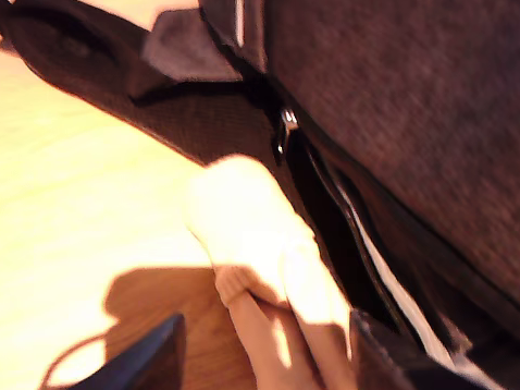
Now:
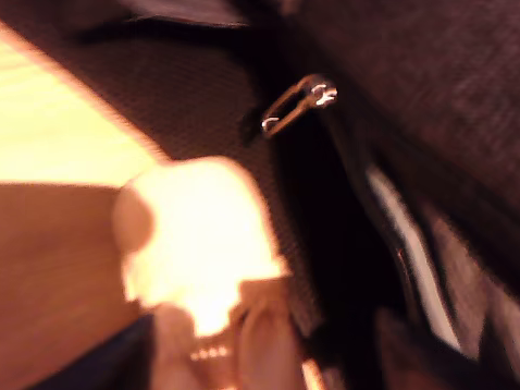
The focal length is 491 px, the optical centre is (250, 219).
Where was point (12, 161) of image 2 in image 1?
[109, 185]
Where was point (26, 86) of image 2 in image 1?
[114, 135]
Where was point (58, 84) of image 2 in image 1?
[134, 130]
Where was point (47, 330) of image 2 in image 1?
[140, 291]
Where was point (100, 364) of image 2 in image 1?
on the gripper
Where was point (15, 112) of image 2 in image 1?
[109, 153]
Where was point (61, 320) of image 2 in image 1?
[148, 284]
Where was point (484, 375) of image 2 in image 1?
on the gripper
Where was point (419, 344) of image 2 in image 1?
on the gripper
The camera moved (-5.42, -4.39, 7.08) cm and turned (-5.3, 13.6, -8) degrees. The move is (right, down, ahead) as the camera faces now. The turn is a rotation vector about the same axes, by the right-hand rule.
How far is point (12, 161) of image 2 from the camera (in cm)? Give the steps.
Match in image 1: (109, 185)
Lens distortion: small
Without the rotation = (109, 185) rotated by (5.3, -13.6, 8) degrees = (-21, 102)
Shift in y = 102 - 161 = -59 px
Pixels from centre = 102 - 219 = -117 px
Depth = (focal length * move down - pixels from centre * move ahead) / shift = (491 * (-4.39) - (-117) * 7.08) / (-59) = (-2155.49 - (-828.36)) / (-59) = -1327.13 / (-59) = 22.5 cm
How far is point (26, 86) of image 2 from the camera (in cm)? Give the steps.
Match in image 1: (114, 135)
Lens distortion: small
Without the rotation = (114, 135) rotated by (5.3, -13.6, 8) degrees = (-9, 47)
Shift in y = 47 - 86 = -39 px
Pixels from centre = 47 - 219 = -172 px
Depth = (focal length * move down - pixels from centre * move ahead) / shift = (491 * (-4.39) - (-172) * 7.08) / (-39) = (-2155.49 - (-1217.76)) / (-39) = -937.73 / (-39) = 24.0 cm
